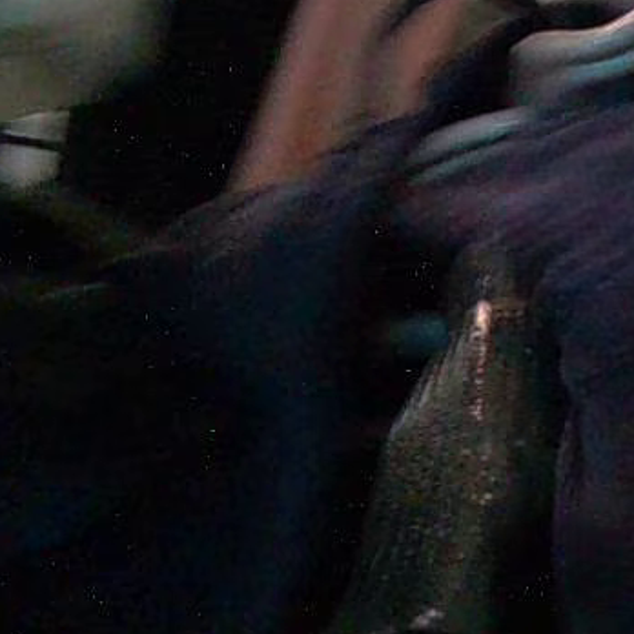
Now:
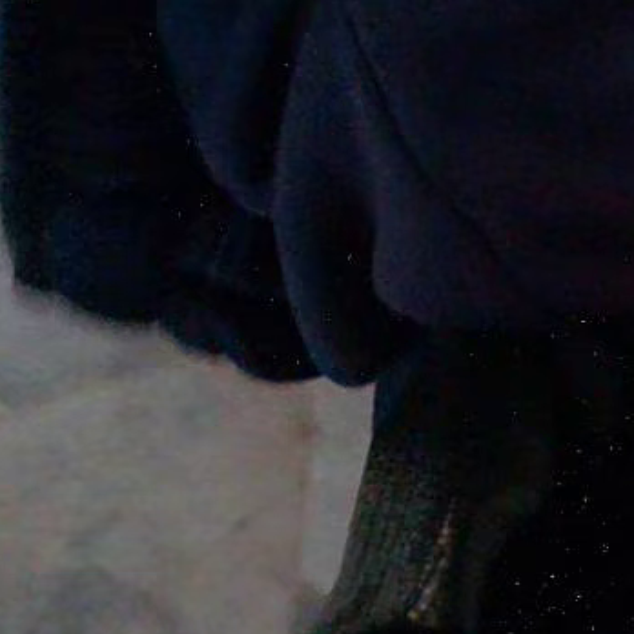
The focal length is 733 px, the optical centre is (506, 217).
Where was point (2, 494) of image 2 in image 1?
out of view
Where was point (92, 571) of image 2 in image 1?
out of view
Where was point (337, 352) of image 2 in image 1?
on the gripper
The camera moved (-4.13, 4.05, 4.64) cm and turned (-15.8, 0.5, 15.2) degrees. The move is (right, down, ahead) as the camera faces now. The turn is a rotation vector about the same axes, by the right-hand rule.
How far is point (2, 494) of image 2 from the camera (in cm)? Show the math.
Match in image 1: out of view, so can't triangulate
Estimated depth ≈ 63.5 cm
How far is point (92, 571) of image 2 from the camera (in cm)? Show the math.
Match in image 1: out of view, so can't triangulate
Estimated depth ≈ 61.2 cm
